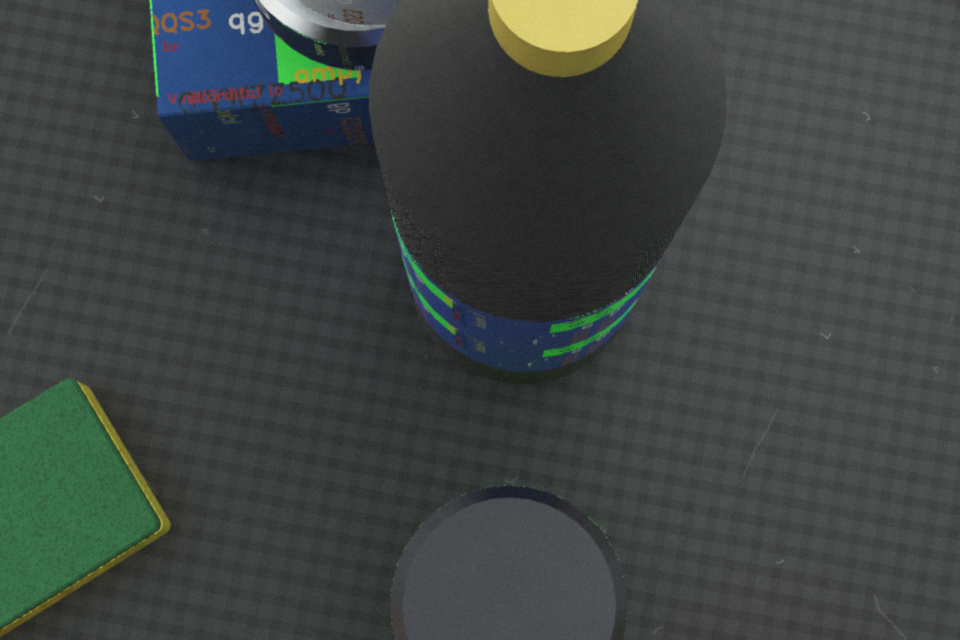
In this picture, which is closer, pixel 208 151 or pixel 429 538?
pixel 429 538

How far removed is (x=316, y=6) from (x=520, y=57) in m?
0.21

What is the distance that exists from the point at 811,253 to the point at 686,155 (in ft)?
0.85

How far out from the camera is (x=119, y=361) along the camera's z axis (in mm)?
614

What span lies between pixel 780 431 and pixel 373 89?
0.923ft

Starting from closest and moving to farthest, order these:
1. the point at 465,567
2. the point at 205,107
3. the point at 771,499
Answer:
the point at 465,567 < the point at 205,107 < the point at 771,499

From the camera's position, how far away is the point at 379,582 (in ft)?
1.97

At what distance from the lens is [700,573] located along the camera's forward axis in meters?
0.60

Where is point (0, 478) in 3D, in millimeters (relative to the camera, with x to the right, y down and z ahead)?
(-176, 58, 582)

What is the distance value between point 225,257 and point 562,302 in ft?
0.75

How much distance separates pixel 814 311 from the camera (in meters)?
0.62

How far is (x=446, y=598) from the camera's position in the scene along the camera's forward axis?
19.34 inches

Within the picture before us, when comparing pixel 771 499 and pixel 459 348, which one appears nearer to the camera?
pixel 459 348

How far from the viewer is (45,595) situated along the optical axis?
0.57m

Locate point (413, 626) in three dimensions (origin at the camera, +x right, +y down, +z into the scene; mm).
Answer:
(-21, 95, 490)

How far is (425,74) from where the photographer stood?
0.36m

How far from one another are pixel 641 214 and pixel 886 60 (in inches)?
11.70

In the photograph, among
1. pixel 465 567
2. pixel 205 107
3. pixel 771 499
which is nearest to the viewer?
pixel 465 567

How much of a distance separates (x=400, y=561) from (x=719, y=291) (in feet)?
0.62

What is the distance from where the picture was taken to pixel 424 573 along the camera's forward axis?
0.49 metres

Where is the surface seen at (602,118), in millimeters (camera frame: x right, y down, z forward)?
(26, -44, 343)

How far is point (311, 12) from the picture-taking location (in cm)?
53.3

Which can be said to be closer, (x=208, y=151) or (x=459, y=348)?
(x=459, y=348)
